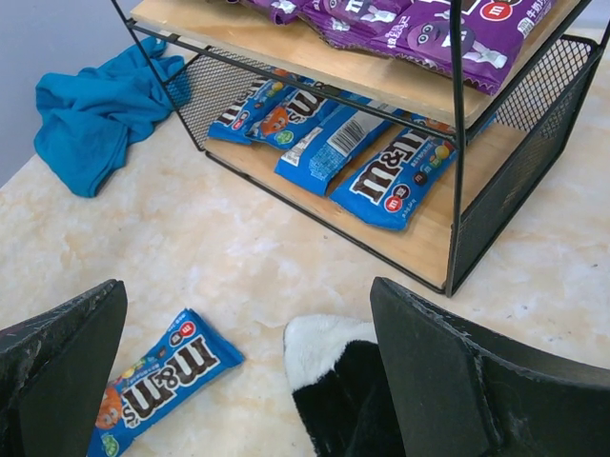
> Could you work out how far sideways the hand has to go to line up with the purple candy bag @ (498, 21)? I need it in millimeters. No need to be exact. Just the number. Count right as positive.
+103
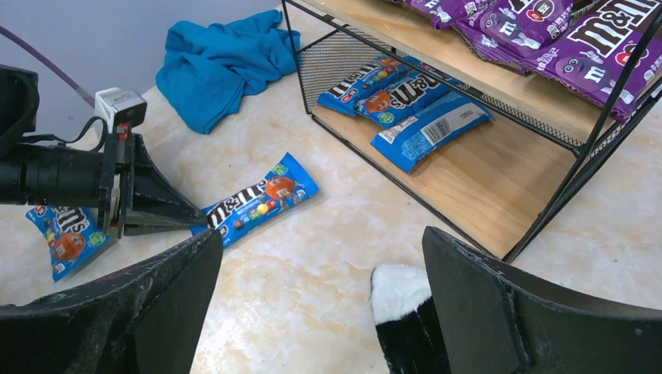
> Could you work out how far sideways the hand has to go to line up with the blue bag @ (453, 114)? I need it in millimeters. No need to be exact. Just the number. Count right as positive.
+140
